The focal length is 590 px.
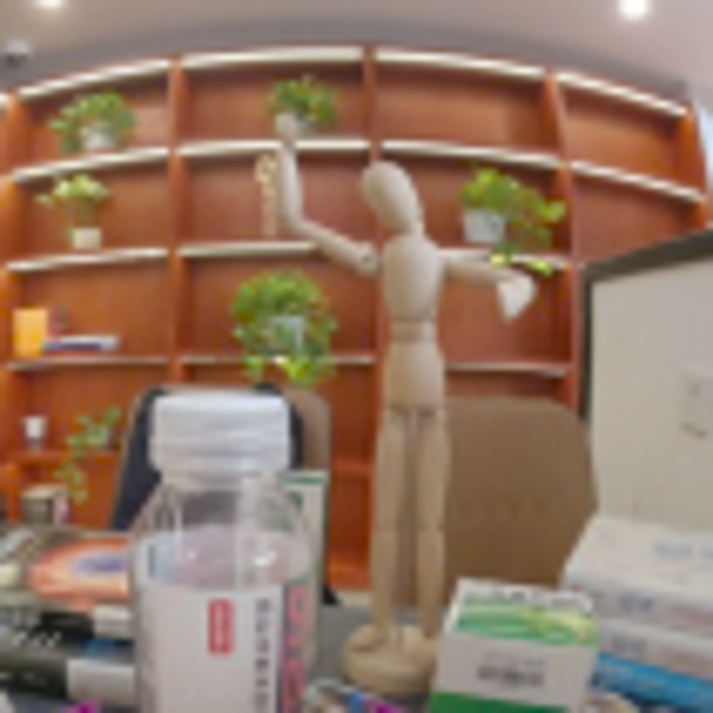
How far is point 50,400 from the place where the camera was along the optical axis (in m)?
2.19

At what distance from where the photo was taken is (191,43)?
6.940 ft

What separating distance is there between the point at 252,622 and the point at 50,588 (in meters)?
0.29

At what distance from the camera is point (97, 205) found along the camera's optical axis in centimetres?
213.6

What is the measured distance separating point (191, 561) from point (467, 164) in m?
2.34

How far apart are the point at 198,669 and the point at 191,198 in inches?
89.06

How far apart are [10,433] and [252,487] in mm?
2380

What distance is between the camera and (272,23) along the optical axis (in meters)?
2.04

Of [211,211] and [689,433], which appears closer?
[689,433]

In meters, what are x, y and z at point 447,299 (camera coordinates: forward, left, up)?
(2.244, -0.353, 0.227)

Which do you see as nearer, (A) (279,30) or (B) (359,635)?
(B) (359,635)

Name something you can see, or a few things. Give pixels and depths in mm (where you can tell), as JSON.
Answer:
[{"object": "wooden mannequin", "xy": [413, 346], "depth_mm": 357}, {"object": "tall clear bottle", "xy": [218, 635]}, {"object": "green-and-white box", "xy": [514, 649], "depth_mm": 258}]

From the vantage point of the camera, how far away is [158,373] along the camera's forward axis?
2.22m

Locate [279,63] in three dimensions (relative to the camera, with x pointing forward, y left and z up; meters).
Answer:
(2.145, 0.240, 1.193)

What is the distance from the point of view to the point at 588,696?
0.30 m

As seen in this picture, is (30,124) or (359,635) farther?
(30,124)

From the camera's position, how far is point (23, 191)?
213.9cm

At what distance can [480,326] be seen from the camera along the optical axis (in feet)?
7.41
